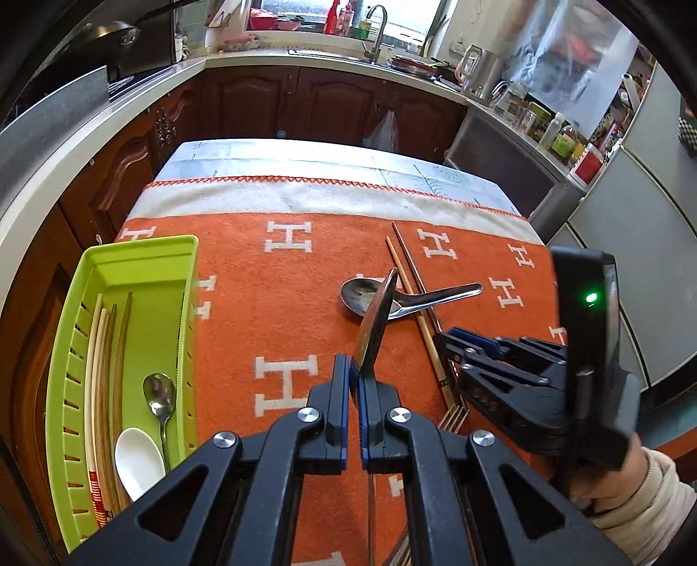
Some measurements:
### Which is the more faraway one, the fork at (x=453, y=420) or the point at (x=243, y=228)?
point at (x=243, y=228)

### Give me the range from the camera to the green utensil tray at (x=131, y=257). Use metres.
0.168

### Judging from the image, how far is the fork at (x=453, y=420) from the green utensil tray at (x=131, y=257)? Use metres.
0.299

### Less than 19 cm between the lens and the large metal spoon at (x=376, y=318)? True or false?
True

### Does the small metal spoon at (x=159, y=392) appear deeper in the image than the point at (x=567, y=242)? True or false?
False

